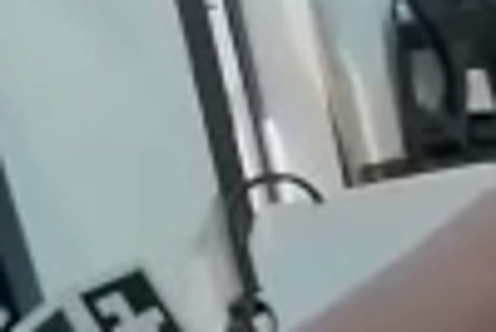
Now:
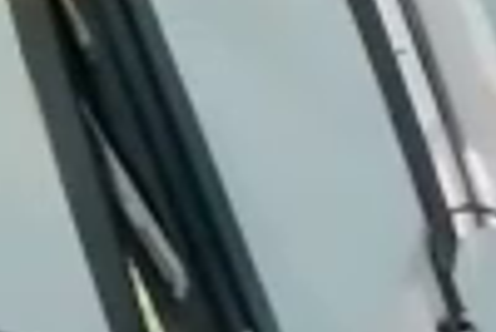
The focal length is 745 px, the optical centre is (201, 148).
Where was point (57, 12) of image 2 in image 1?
out of view
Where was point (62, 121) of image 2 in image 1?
out of view
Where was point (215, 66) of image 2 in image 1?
out of view
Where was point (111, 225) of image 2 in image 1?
out of view
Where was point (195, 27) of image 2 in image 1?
out of view
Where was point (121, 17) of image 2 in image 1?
out of view
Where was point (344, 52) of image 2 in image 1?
out of view
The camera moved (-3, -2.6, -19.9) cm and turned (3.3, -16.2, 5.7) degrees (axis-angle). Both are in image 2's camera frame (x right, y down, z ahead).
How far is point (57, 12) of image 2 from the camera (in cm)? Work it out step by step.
Same point in image 1: out of view, so can't triangulate
Estimated depth ≈ 79.6 cm
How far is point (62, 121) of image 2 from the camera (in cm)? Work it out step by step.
Same point in image 1: out of view, so can't triangulate
Estimated depth ≈ 80.9 cm
